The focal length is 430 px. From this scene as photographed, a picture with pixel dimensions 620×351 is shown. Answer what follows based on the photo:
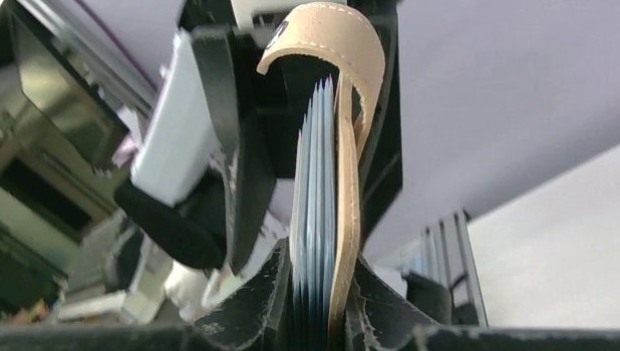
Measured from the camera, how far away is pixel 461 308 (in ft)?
1.937

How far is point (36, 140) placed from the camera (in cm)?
460.9

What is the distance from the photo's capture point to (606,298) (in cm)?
46.4

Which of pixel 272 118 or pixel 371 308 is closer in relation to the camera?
pixel 371 308

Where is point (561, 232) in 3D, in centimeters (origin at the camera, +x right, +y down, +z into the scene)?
(34.2, 7.7, 57.5)

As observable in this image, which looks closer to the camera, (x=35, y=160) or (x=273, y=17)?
(x=273, y=17)

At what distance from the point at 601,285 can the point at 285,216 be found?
1.693 ft

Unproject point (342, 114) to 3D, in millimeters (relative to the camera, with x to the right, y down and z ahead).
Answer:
(9, -17, 125)

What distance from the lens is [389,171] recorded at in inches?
9.61

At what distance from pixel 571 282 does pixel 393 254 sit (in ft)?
1.132

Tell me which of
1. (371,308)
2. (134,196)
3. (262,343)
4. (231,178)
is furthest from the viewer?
(134,196)

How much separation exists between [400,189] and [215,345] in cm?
22.4

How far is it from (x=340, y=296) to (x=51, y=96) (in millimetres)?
742

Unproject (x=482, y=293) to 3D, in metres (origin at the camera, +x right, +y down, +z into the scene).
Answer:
(0.243, 0.166, 0.596)

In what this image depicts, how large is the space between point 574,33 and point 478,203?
30.1 centimetres

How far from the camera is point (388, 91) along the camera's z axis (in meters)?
0.214

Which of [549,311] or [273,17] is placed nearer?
[273,17]

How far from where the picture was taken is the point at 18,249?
4.552 meters

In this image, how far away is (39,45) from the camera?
581 millimetres

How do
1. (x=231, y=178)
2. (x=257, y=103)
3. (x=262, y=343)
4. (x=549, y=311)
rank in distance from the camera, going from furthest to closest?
(x=549, y=311) > (x=257, y=103) > (x=231, y=178) > (x=262, y=343)

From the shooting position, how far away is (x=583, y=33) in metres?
0.588

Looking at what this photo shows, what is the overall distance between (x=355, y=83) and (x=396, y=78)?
0.335 ft

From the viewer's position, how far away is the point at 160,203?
1.420 ft
